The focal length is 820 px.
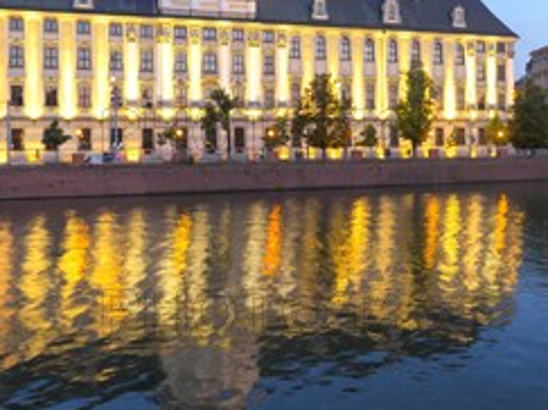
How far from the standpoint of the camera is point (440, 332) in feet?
73.0

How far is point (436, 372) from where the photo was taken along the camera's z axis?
60.5 feet

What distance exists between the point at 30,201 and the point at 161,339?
164 feet

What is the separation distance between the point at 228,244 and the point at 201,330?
18537 millimetres

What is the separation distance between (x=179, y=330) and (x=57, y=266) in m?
12.9

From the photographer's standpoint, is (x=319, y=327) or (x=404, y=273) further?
(x=404, y=273)

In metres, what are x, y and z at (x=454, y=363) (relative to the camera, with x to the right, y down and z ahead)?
(4.27, 3.75, 19.17)

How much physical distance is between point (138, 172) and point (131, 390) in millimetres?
56529

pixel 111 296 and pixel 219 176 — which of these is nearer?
pixel 111 296

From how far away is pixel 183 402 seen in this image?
16.8 metres

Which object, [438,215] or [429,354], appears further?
[438,215]

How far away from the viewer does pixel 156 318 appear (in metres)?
24.3

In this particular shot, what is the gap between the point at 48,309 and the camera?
25.8m

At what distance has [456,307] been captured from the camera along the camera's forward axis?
25423 mm

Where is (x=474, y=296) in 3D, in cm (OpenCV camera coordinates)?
(673, 306, 2711)

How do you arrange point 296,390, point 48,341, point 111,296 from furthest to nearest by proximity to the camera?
point 111,296, point 48,341, point 296,390

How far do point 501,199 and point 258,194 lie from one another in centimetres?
2158

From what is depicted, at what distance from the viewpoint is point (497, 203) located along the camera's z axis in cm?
6443

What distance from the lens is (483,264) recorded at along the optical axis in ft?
110

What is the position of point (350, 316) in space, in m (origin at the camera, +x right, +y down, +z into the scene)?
(2.31, 3.33, 24.39)

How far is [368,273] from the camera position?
3184 centimetres

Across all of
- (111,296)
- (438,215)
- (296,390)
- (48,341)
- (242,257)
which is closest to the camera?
(296,390)

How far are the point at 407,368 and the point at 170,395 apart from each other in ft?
18.0
